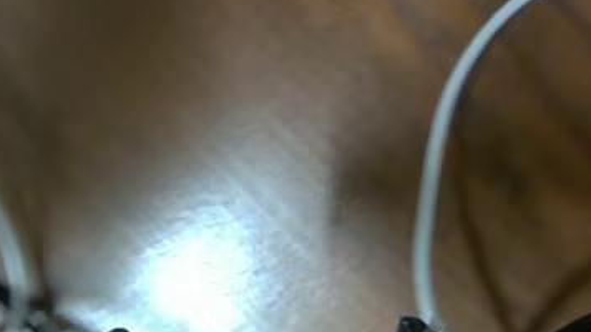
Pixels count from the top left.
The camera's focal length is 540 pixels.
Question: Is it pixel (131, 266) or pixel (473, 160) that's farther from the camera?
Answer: pixel (131, 266)

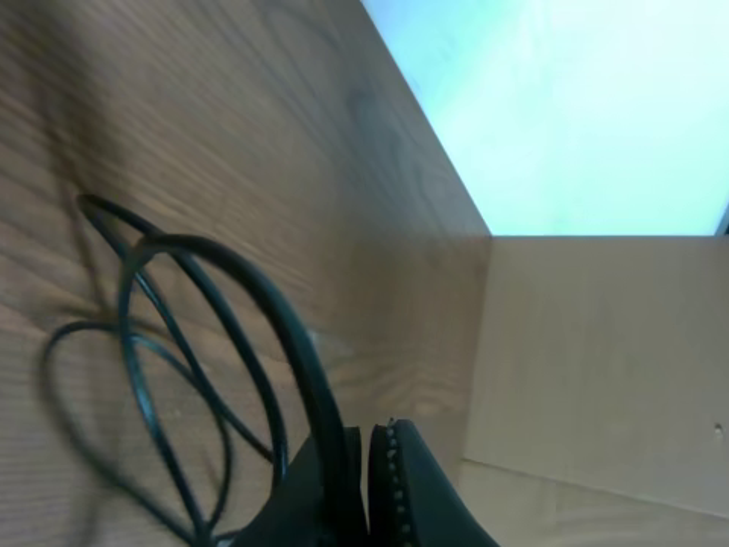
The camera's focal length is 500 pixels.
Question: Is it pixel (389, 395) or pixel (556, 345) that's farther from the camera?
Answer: pixel (556, 345)

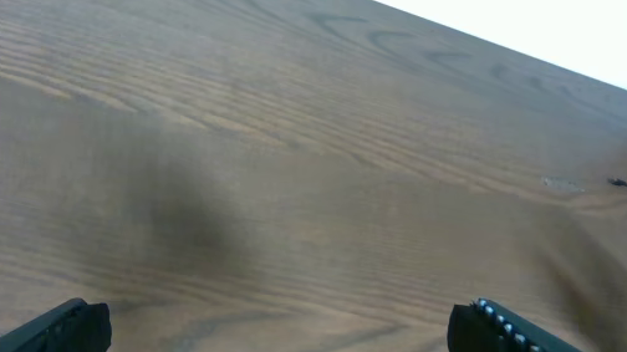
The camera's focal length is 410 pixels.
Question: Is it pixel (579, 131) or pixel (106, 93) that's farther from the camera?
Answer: pixel (579, 131)

